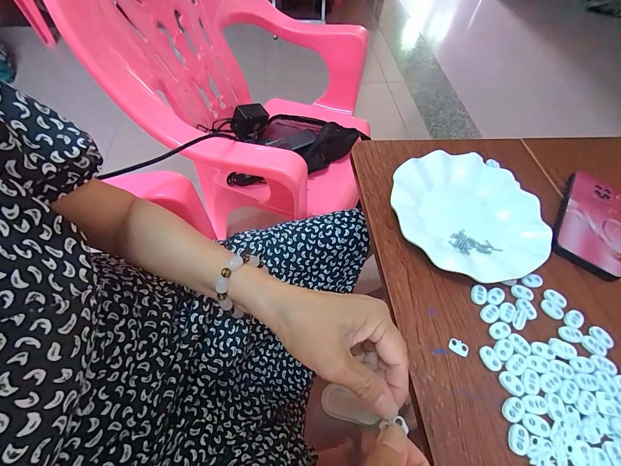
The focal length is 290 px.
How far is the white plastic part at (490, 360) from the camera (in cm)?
28.5
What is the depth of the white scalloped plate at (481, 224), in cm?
36.8
